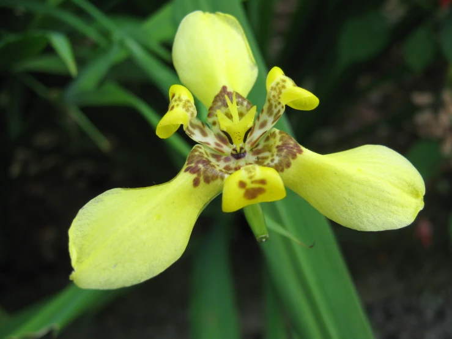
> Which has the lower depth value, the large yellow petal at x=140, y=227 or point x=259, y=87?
The large yellow petal at x=140, y=227.
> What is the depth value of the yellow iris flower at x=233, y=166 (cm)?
Roughly 15.5 cm.
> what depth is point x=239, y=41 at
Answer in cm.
Roughly 17.4 cm.
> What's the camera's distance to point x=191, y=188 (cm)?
Roughly 14.8 cm.
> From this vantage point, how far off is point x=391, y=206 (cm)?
Roughly 14.5 cm.
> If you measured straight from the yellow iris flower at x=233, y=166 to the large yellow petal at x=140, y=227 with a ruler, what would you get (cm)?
Roughly 2.9 cm.
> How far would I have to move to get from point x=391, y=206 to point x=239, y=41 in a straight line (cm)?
Roughly 6.2 cm.
